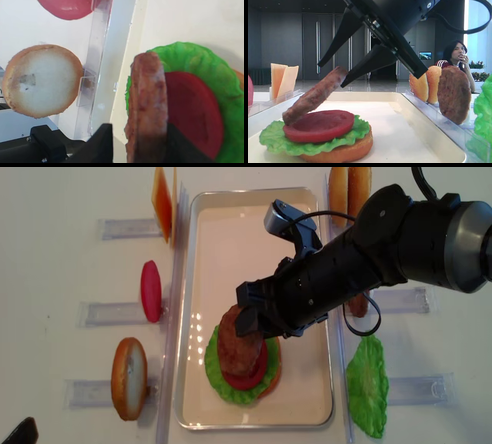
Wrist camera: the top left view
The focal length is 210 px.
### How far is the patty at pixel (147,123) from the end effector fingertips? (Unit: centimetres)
1.6

